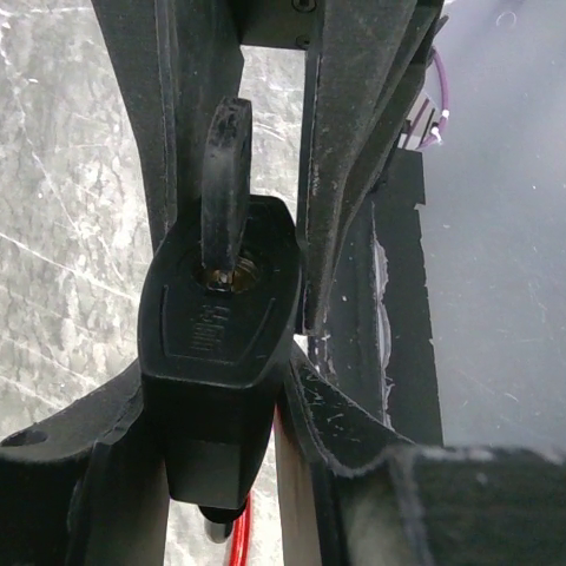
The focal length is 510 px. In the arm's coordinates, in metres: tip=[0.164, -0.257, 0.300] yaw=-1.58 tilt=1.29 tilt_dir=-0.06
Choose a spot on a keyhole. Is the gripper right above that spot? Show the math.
Keyhole: at (226, 275)
Where the gripper would land: (230, 345)
Gap right in the picture ≈ -0.009 m
Gap up in the picture ≈ -0.004 m
Picture right, in the arm's axes = (cos(yaw), sin(yaw)) = (cos(-1.58), sin(-1.58)) = (-0.009, -1.000)
Picture up, in the arm's axes = (-sin(yaw), cos(yaw)) = (1.000, -0.009)
Move = gap right * picture right + gap up * picture up = -0.009 * (-0.009, -1.000) + (-0.004) * (1.000, -0.009) = (-0.004, 0.009) m
Goal = tip + move = (0.164, -0.257) + (-0.004, 0.009) = (0.160, -0.248) m
Length of the move = sqrt((-0.004)^2 + 0.009^2) = 0.010 m
Lined up (within 0.02 m)? 0.010 < 0.02, so yes
